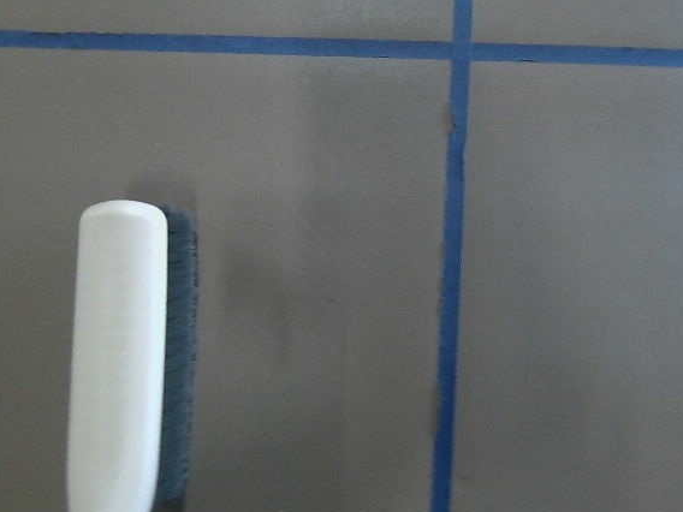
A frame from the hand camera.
### Estimate the distance from the camera to the spot at x=66, y=403. (in inches)
about 11.7 inches

### Tell me how far into the scene the spot at x=113, y=67 sits, measured from the camera. (in inches)
about 12.3 inches

### Do you think the spot at x=125, y=259 or the spot at x=449, y=234 is closer to the camera?
the spot at x=125, y=259

### From where this photo was taken, how far away is the spot at x=65, y=100? (in inches)
about 12.3 inches

### The spot at x=459, y=188 — depth? (in inches)
about 11.8 inches

### Tell me if the spot at x=462, y=427 is nearer to the camera than 20 inches. Write 1 for yes and 0 for no.
1

